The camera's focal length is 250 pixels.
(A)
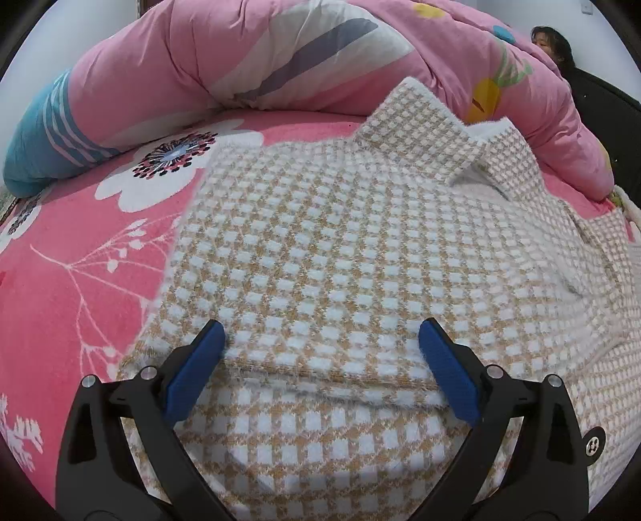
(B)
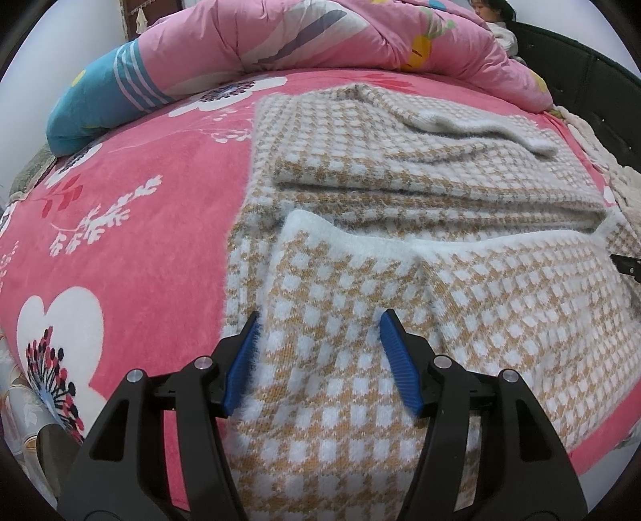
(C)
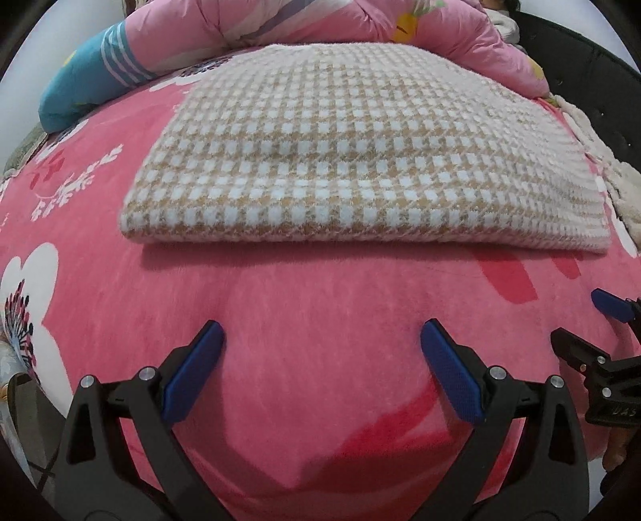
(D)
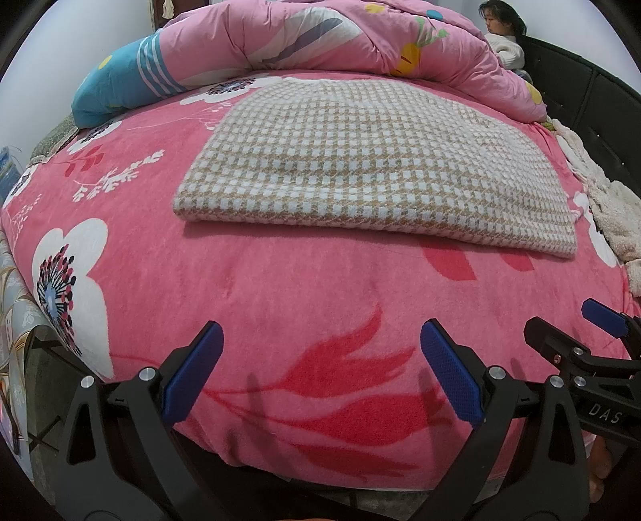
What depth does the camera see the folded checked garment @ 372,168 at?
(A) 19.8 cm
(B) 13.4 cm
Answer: A
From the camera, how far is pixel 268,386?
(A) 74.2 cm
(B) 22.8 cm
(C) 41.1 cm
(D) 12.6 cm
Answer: D
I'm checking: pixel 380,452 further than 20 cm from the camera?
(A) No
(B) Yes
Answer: A
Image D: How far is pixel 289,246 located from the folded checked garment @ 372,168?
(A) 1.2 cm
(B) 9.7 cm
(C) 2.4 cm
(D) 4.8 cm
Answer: B
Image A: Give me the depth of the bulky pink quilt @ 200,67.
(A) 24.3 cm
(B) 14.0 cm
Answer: A
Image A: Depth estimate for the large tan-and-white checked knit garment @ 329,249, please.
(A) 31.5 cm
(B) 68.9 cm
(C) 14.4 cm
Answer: C
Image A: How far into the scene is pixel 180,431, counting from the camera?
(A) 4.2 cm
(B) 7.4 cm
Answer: B
